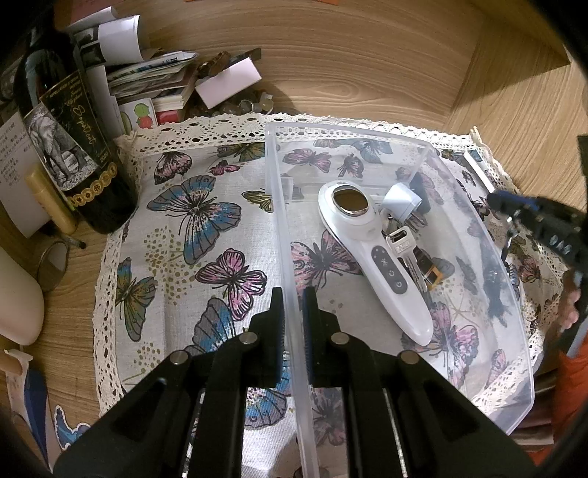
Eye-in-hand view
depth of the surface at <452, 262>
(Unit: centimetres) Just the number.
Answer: 19.1
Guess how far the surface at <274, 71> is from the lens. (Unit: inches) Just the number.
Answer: 10.4
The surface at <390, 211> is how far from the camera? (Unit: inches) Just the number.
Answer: 7.8
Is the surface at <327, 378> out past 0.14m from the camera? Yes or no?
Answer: No
